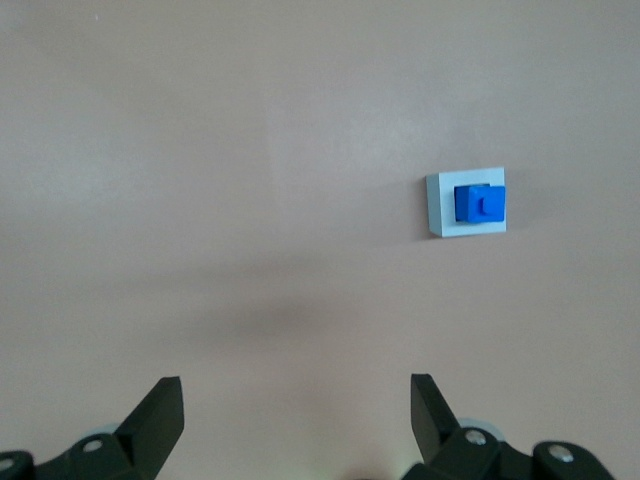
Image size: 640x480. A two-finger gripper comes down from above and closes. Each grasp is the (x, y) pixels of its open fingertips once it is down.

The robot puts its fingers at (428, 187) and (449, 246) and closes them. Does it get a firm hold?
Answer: No

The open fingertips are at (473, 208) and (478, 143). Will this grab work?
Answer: No

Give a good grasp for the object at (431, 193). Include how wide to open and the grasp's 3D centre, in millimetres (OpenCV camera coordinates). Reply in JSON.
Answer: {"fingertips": [[495, 236], [505, 171]], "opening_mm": 85, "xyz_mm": [230, -48, 503]}

